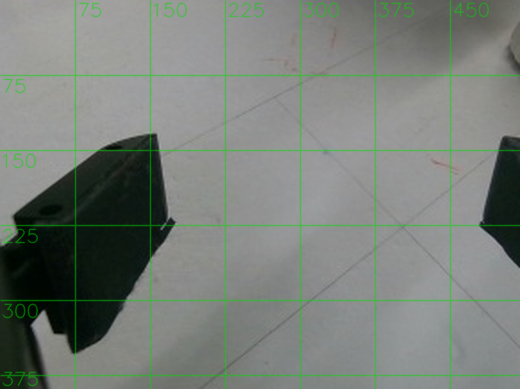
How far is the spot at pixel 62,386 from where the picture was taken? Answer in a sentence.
The spot at pixel 62,386 is at a depth of 0.134 metres.
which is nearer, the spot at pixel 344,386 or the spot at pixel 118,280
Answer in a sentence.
Measured from the camera, the closer of the spot at pixel 344,386 and the spot at pixel 118,280 is the spot at pixel 118,280.
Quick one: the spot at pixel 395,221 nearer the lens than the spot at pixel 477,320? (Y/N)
N
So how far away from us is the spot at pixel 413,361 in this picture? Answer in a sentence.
From the lens, the spot at pixel 413,361 is about 0.134 metres away.
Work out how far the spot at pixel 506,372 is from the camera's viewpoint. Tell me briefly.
The spot at pixel 506,372 sits 0.131 metres from the camera.
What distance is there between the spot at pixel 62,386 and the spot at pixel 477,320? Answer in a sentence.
The direct distance between the spot at pixel 62,386 and the spot at pixel 477,320 works out to 0.148 metres.
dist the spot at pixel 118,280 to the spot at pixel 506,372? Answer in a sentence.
The segment joining the spot at pixel 118,280 and the spot at pixel 506,372 has a length of 0.136 metres.
